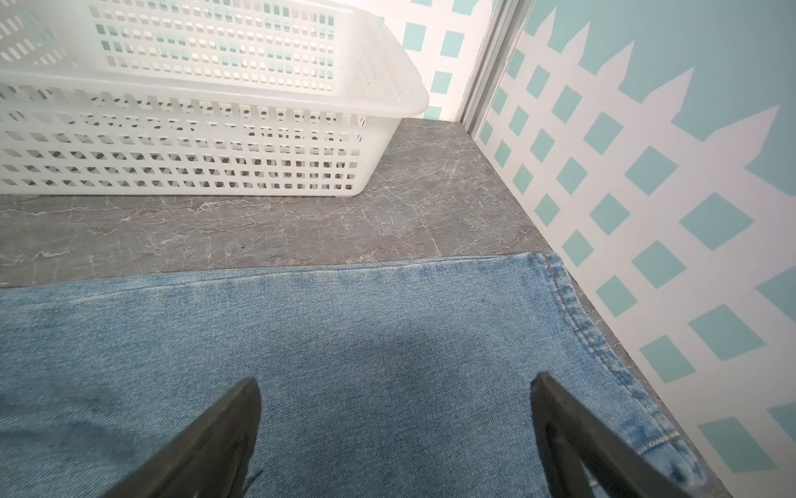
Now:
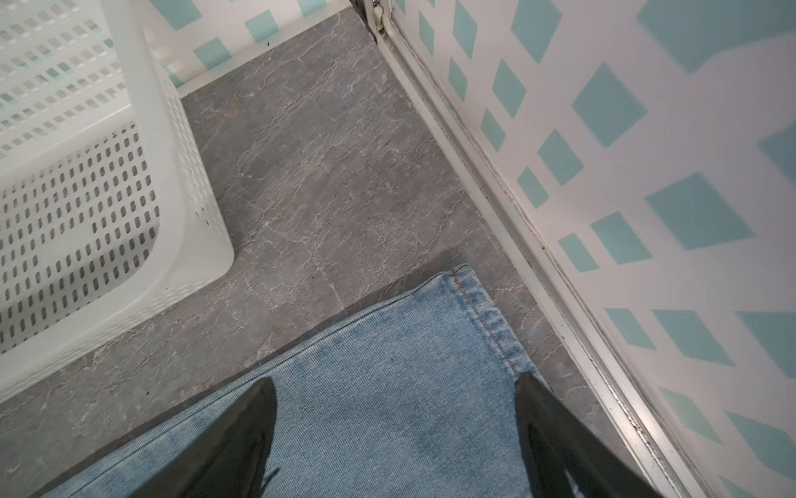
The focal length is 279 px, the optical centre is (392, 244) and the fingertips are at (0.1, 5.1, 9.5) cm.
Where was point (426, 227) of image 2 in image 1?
[508, 234]
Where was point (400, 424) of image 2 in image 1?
[494, 343]
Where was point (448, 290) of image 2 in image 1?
[535, 262]
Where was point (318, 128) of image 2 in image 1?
[433, 159]
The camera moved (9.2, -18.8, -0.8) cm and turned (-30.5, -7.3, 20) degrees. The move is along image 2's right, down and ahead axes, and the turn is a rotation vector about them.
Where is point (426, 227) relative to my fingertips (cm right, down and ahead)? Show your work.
In image 1: (508, 234)
Lens distortion: small
Without the rotation = (508, 234) rotated by (30.5, 7.3, -20) degrees = (542, -4)
Disparity in y = -4 − 227 = -231 px
Pixels from centre = -4 − 244 = -248 px
Depth = (focal length × move down − pixels from centre × move ahead) / disparity = (279 × (-18.8) − (-248) × (-0.8)) / (-231) = (-5245.2 − 198.4) / (-231) = -5443.6 / (-231) = 23.6 cm
Right of the camera = (x − centre x) × depth / focal length = (426 − 392) × 23.6 / 279 = 2.9 cm
Down from the camera = (y − centre y) × depth / focal length = (227 − 244) × 23.6 / 279 = -1.4 cm
Offset = (right, down, depth) − fingertips = (2.9, -1.4, 23.6) − (0.1, 5.1, 9.5) = (2.8, -6.5, 14.1) cm
Between the fingers? no
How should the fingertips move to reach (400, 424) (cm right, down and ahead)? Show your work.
In image 1: (494, 343)
Lens distortion: small
Without the rotation = (494, 343) rotated by (30.5, 7.3, -20) degrees = (538, 144)
Disparity in y = 144 − 424 = -280 px
Pixels from centre = 144 − 244 = -100 px
Depth = (focal length × move down − pixels from centre × move ahead) / disparity = (279 × (-18.8) − (-100) × (-0.8)) / (-280) = (-5245.2 − 80) / (-280) = -5325.2 / (-280) = 19.0 cm
Right of the camera ≈ 0.6 cm
Down from the camera ≈ 11.4 cm
Offset = (right, down, depth) − fingertips = (0.6, 11.4, 19.0) − (0.1, 5.1, 9.5) = (0.5, 6.3, 9.5) cm
Between the fingers? no
